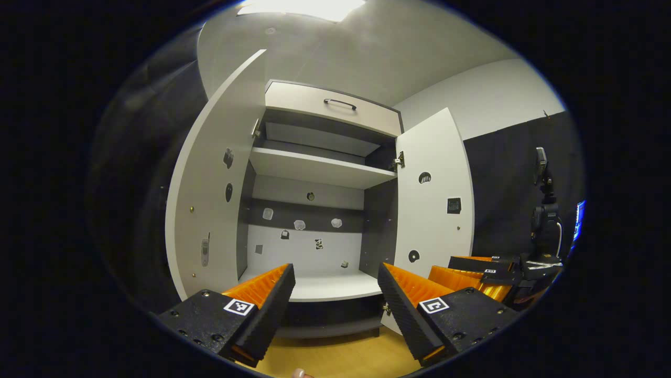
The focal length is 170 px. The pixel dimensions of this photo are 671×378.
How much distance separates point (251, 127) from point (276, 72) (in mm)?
1912

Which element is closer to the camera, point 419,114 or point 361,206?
point 361,206

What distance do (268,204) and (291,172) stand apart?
0.642 ft

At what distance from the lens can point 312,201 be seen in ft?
2.366

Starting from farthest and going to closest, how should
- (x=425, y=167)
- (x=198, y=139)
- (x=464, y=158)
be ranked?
1. (x=425, y=167)
2. (x=464, y=158)
3. (x=198, y=139)

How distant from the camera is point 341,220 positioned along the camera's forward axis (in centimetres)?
74.6

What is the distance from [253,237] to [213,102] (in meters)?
0.616

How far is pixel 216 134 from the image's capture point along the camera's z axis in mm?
182

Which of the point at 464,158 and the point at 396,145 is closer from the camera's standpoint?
the point at 464,158

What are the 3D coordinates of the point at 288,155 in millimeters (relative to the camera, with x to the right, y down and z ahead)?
(-125, -107, 423)

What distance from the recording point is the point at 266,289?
92 millimetres

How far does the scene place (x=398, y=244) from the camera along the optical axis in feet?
1.503

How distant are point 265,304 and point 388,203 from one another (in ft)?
1.824

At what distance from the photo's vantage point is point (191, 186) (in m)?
0.142

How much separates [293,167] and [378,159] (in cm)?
36.8

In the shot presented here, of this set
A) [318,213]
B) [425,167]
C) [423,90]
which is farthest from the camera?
[423,90]

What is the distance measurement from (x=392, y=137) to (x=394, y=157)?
8.6 cm

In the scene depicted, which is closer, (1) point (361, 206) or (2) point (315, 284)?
(2) point (315, 284)

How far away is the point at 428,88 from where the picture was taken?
149.6 centimetres

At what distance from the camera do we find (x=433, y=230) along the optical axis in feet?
1.115

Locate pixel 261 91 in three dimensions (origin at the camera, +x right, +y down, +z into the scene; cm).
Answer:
(-18.8, -29.0, 32.7)

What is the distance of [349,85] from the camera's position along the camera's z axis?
1736 mm

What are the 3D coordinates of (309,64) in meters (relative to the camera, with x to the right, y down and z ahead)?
(-0.300, -1.640, 1.381)
